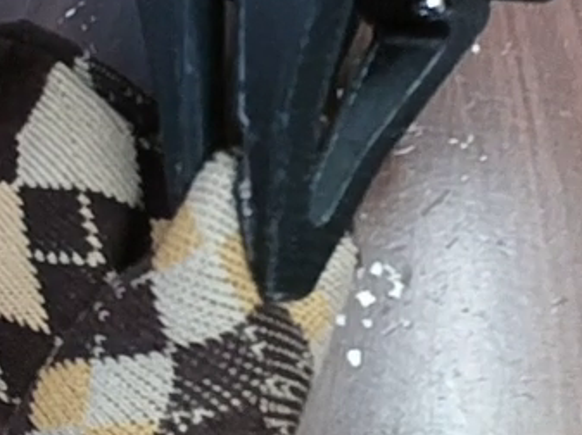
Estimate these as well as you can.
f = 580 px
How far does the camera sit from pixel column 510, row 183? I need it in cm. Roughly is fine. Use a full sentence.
The depth of pixel column 510, row 183 is 16 centimetres.
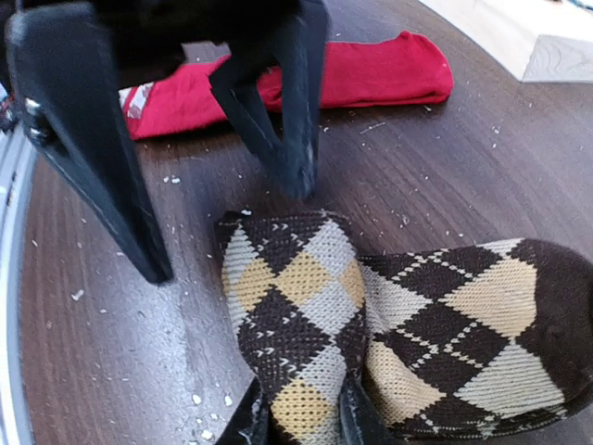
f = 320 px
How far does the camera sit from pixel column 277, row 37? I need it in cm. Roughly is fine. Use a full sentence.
The depth of pixel column 277, row 37 is 11 centimetres.
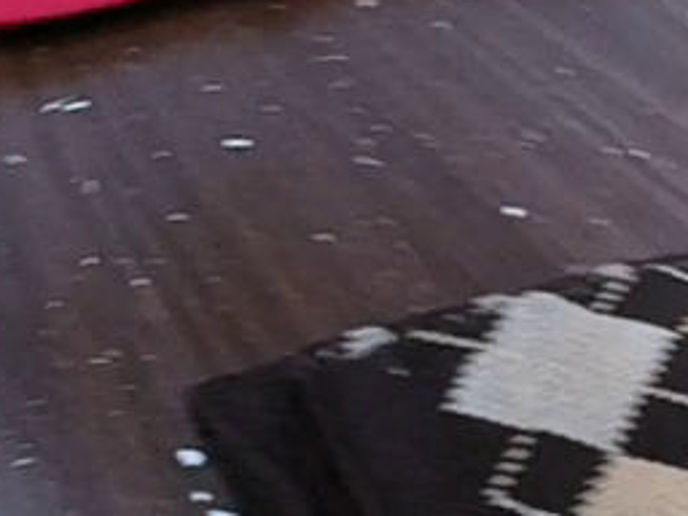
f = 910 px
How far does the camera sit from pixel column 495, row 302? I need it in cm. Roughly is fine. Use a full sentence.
The depth of pixel column 495, row 302 is 19 centimetres.
